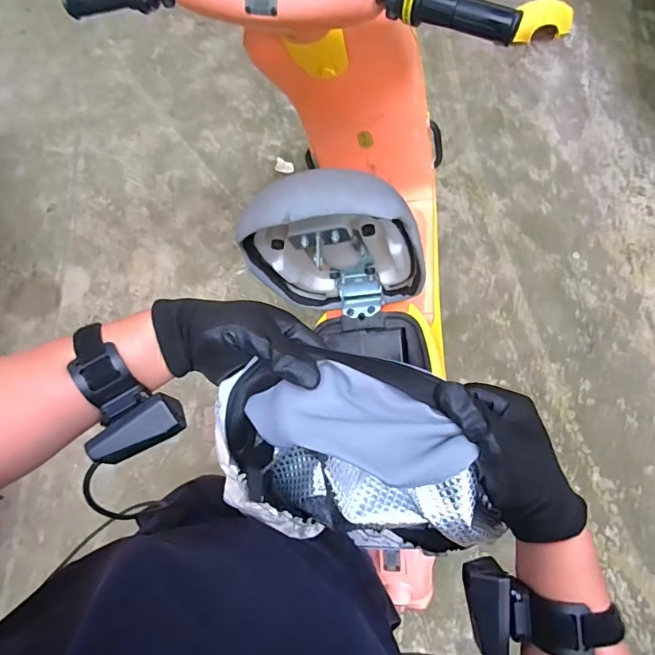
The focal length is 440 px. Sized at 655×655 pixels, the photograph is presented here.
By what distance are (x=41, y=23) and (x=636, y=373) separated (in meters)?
2.640

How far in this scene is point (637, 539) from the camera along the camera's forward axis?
1419 mm

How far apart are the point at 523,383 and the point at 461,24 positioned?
1254mm

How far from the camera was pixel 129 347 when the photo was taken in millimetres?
343

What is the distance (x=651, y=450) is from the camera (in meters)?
1.497

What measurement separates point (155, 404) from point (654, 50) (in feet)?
7.966

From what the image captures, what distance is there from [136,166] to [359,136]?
39.66 inches

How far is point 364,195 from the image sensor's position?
57.5 cm

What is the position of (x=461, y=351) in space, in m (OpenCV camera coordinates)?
(0.462, 0.084, 1.532)

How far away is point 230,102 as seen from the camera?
1.765 metres

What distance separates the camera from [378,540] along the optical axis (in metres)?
0.468

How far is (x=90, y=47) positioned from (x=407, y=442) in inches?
85.65

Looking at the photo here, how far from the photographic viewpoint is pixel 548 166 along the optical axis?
171.0 centimetres

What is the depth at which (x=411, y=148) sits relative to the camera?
3.737ft

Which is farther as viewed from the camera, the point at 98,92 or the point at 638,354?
the point at 98,92

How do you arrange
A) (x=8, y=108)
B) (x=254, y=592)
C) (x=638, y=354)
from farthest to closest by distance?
(x=8, y=108) > (x=638, y=354) > (x=254, y=592)

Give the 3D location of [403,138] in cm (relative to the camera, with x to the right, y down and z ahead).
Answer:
(19.1, -47.8, 111.8)

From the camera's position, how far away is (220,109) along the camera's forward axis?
1754mm

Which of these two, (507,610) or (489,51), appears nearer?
(507,610)

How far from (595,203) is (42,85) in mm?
2182

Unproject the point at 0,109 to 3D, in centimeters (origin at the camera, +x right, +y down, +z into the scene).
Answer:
(-128.0, -85.5, 173.2)

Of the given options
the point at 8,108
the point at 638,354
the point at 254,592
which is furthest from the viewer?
the point at 8,108
